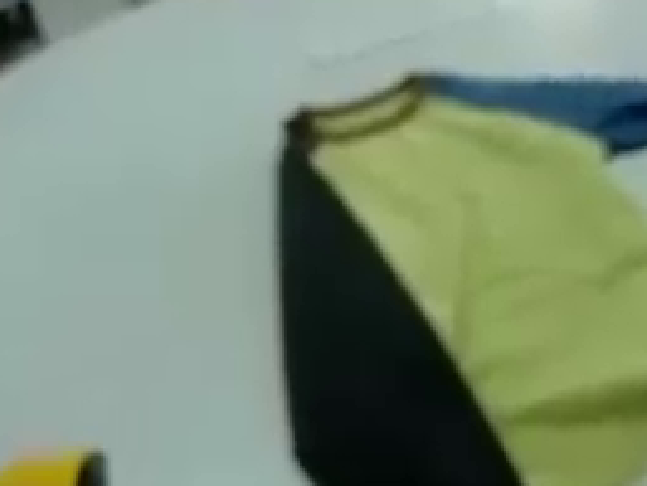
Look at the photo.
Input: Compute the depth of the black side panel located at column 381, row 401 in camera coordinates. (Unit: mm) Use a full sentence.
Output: Along the camera's viewing axis, the black side panel located at column 381, row 401 is 282 mm out.
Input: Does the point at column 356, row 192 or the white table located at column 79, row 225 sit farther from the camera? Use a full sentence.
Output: Of the point at column 356, row 192 and the white table located at column 79, row 225, the one farther from the camera is the white table located at column 79, row 225.
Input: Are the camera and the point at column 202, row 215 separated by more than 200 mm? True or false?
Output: True
